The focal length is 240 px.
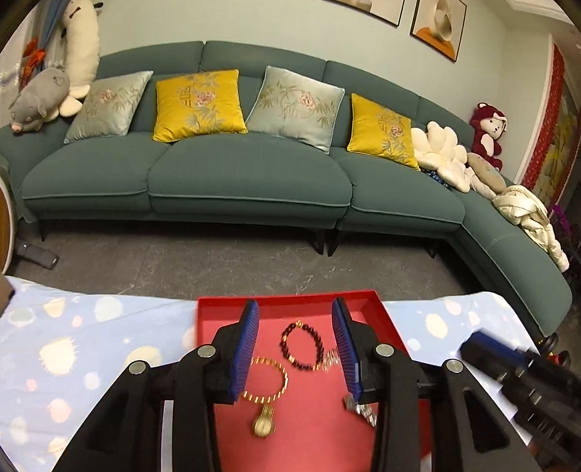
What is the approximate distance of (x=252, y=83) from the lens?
1054 millimetres

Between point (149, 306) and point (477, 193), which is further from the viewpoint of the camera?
point (477, 193)

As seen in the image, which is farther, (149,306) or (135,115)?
(135,115)

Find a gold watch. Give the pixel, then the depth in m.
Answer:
[264,425], 0.178 m

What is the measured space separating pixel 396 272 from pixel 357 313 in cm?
82.7

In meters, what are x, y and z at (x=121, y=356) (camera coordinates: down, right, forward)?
(0.140, -0.203, 0.203)

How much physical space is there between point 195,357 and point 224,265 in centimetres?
86.0

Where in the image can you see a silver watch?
(358, 407)

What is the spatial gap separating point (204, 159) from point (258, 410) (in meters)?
0.740

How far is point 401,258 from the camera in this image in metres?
1.150

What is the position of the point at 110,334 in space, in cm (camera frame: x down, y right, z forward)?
(12.0, -22.9, 21.8)

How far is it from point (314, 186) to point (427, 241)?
932mm

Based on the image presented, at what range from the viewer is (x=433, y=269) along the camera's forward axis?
1130mm

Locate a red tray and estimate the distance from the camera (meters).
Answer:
(287, 298), 0.283 meters

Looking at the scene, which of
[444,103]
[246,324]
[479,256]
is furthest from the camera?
[444,103]

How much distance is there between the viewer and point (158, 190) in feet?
2.183

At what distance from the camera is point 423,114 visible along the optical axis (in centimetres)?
131.4

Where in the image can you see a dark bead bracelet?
(301, 346)

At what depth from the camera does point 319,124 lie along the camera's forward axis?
1023 mm

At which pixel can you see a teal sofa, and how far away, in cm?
(249, 173), 73.9 cm

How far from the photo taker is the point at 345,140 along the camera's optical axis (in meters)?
1.152

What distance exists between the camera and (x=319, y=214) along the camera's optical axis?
2.730 ft
